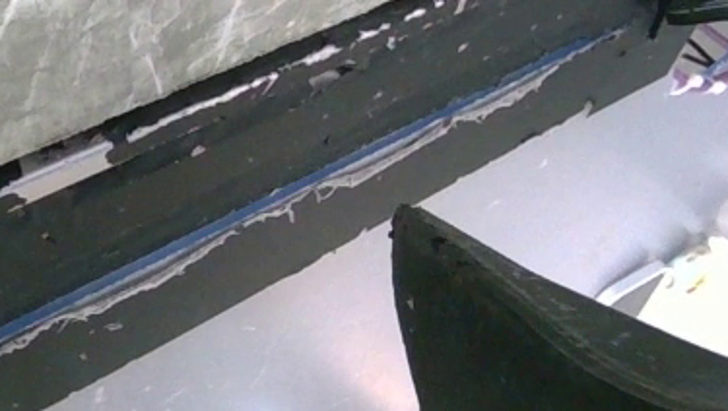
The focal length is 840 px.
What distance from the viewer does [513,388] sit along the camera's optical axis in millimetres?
103

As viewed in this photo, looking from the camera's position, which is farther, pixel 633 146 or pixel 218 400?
pixel 633 146

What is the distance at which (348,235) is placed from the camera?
363 mm

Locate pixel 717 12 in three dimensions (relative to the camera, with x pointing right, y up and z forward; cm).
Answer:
(16.3, 9.3, 43.2)

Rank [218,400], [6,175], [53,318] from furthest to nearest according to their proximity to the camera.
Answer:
[218,400], [53,318], [6,175]

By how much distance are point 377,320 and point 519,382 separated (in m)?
0.37

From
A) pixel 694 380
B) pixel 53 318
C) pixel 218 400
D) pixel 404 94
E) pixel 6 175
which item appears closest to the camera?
pixel 694 380

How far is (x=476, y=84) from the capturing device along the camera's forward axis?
35.5 centimetres

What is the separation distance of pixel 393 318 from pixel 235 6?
28.4cm

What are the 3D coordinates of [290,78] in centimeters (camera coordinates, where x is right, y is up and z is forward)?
(-2.4, 4.0, 26.6)

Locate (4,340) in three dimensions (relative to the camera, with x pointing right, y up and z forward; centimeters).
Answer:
(-11.3, -4.4, 25.3)

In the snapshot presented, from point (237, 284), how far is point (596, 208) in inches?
12.92

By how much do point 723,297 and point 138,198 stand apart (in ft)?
2.52

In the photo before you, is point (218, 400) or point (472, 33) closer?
point (472, 33)

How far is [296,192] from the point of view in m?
0.31

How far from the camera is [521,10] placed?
0.34m

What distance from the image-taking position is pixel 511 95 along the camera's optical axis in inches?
14.68

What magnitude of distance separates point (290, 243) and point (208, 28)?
4.84 inches

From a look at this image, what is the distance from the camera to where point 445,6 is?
300mm

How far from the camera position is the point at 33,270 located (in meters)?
0.25

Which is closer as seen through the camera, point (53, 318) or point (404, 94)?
point (53, 318)

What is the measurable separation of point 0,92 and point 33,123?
16 mm

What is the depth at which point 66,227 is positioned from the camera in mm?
243
